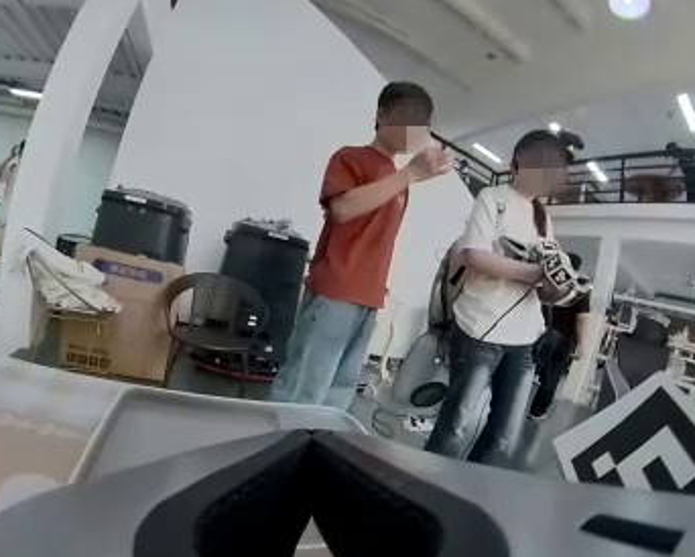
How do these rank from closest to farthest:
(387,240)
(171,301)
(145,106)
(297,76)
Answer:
(387,240)
(171,301)
(145,106)
(297,76)

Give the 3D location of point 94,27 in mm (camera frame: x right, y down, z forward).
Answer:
(-1308, -1400, 1047)

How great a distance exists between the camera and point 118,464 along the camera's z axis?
0.702 ft

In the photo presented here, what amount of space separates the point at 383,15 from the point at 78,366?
7169 millimetres

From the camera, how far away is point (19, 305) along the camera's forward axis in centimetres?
108.9

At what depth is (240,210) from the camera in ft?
7.767

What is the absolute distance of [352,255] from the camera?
1.039 meters

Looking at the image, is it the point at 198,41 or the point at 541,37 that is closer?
the point at 198,41

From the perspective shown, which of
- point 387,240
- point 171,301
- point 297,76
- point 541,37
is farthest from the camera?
point 541,37

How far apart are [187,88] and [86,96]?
1.051 m

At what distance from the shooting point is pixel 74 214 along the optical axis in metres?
3.658

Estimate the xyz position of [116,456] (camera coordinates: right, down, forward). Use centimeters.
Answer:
(-21.9, 17.6, 22.2)

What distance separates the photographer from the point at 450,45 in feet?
17.967

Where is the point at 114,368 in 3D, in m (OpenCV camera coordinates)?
(-1.234, 0.492, 1.326)

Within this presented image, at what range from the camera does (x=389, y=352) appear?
3.154 meters

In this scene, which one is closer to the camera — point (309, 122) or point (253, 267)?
point (253, 267)

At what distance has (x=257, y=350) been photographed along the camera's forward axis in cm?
185.5

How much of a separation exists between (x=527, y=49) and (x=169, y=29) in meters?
6.569

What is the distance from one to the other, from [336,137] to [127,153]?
1.791 meters

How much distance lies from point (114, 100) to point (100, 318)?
13.404 feet

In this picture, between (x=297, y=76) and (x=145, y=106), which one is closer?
(x=145, y=106)

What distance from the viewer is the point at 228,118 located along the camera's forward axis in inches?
87.95

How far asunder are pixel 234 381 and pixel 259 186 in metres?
1.559
